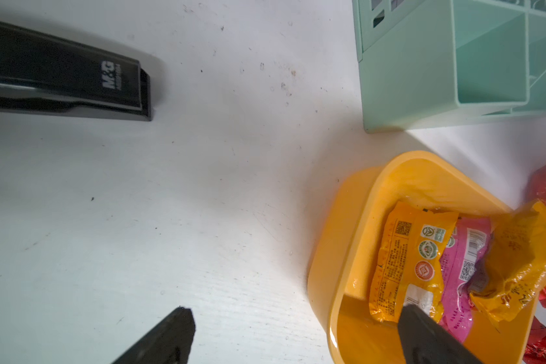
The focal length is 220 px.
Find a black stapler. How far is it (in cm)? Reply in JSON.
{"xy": [67, 77], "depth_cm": 10.8}
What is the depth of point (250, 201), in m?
0.178
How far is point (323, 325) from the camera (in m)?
0.150
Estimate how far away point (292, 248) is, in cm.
19.3
